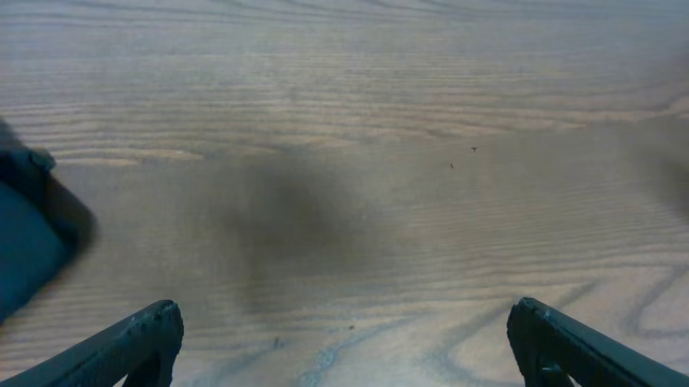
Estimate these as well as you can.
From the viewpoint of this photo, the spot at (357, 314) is 30 cm away.
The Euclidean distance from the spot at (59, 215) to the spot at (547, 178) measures 49 cm.
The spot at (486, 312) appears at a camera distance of 32 cm.
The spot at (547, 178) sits 39 cm from the camera.
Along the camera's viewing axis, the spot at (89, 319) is 27 cm out.
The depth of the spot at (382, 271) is 32 cm.
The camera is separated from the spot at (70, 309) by 28 cm.
